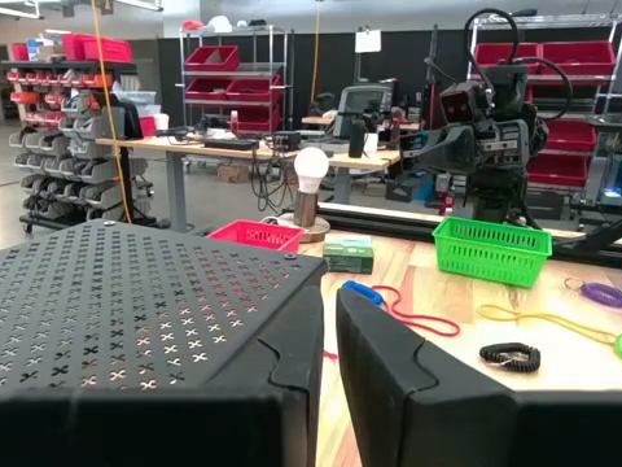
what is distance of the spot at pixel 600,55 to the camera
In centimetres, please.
365.4

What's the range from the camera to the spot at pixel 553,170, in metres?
3.793

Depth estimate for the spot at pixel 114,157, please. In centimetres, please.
279.3

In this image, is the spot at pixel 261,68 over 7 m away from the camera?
no

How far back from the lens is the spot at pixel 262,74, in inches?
172.3

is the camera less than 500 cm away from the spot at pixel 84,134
yes

